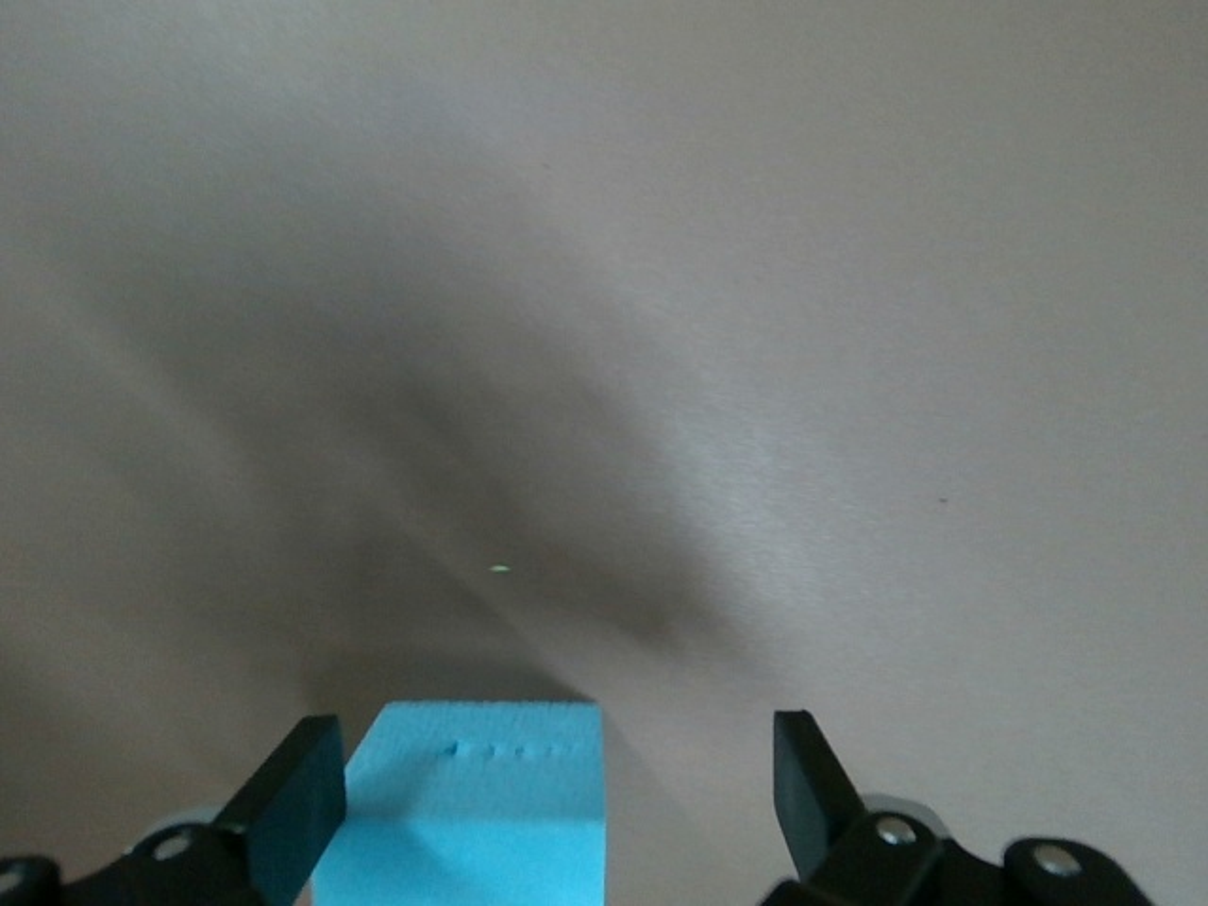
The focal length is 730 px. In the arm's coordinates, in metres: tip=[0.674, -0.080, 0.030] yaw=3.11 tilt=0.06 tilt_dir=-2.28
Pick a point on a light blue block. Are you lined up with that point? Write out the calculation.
Light blue block: pixel (465, 805)
Spot straight below the gripper: (562, 668)
Offset right in the image ≈ -0.019 m
Offset up in the image ≈ -0.010 m
Image right, in the arm's axes = (cos(yaw), sin(yaw)) = (cos(3.11), sin(3.11)) = (-1.000, 0.032)
Image up, in the arm's axes = (-sin(yaw), cos(yaw)) = (-0.032, -1.000)
Move = offset right · image right + offset up · image up = -0.019 · (-1.000, 0.032) + (-0.010) · (-0.032, -1.000) = (0.019, 0.009) m
New position = tip + move = (0.674, -0.080) + (0.019, 0.009) = (0.693, -0.071) m
Distance to move = √(0.019² + 0.009²) = 0.021 m
Lined up (within 0.02 m)? 0.021 ≥ 0.02, so no
